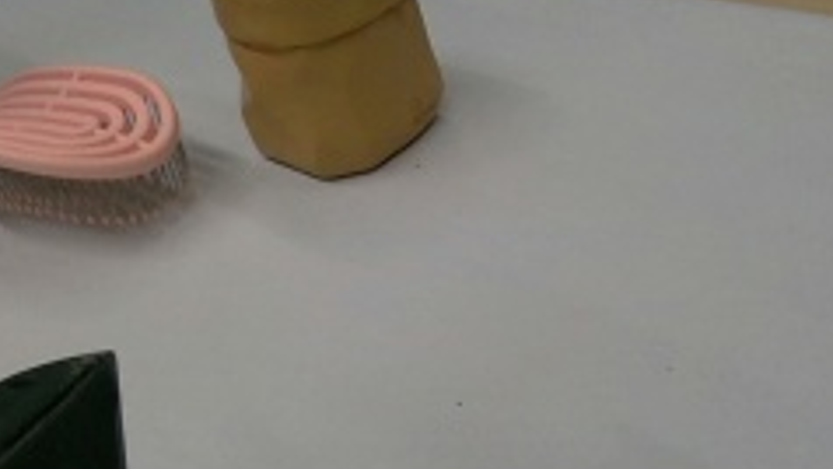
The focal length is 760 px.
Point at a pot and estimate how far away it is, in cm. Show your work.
Position in the image: (334, 57)
Edge pixels: (242, 77), (425, 29)
Apparent size = √((425 − 242)² + (77 − 29)²) = 189 px
True size ≈ 7.5 cm
Distance from the camera = focal length × true size / apparent size = 760 × 7.5 / 189 = 30.2 cm
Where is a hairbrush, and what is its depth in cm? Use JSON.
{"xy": [54, 134], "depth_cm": 29.8}
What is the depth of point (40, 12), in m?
0.513
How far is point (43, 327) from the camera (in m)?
0.269
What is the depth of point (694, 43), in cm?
35.8
